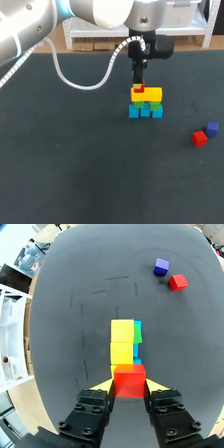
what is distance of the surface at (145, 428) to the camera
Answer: That's 0.214 meters.
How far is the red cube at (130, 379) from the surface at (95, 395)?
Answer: Somewhere around 0.039 meters.
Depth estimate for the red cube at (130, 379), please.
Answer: I'd estimate 0.097 meters.
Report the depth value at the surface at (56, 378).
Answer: About 0.262 meters from the camera.
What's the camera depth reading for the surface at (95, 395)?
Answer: Somewhere near 0.073 meters.
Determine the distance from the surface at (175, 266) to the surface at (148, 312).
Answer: Best guess: 0.168 meters.
